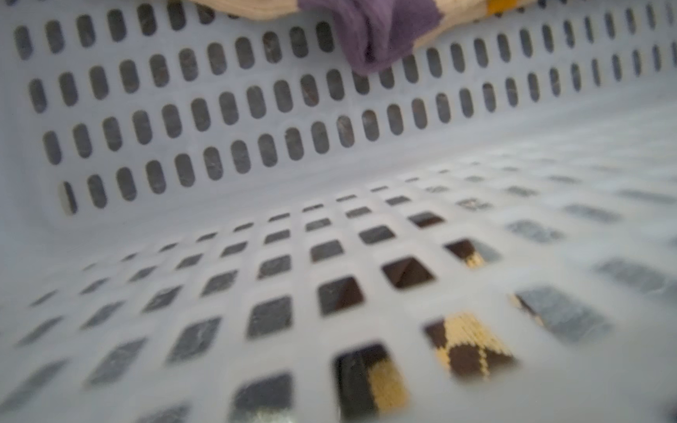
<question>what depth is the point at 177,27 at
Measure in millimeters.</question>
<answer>99 millimeters</answer>
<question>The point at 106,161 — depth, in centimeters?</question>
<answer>9.8 centimeters</answer>
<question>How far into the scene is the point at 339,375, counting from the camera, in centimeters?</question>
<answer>9.0 centimeters</answer>
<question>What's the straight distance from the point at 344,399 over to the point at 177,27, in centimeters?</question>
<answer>13.8 centimeters</answer>
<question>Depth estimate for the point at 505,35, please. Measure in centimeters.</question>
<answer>12.2 centimeters</answer>
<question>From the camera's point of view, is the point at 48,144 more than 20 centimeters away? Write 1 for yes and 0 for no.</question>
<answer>0</answer>
